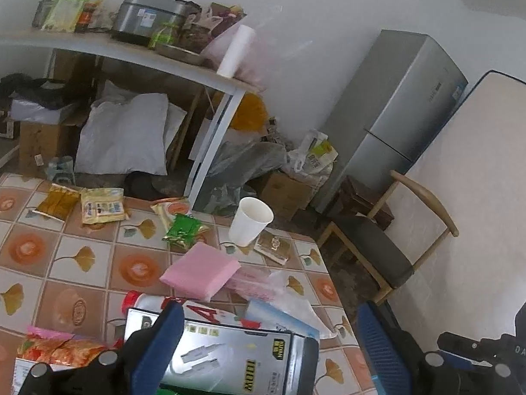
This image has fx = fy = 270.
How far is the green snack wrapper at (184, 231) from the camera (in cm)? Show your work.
Real size ≈ 4.7 cm
Edge pixels: (171, 225), (195, 237)
Size in pixels = √((195 - 171)² + (237 - 225)²) = 27 px
Distance = focal length × real size / size in pixels = 270 × 4.7 / 27 = 47.0 cm
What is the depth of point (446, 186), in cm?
133.5
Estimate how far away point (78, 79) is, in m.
1.111
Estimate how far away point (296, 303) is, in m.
0.467
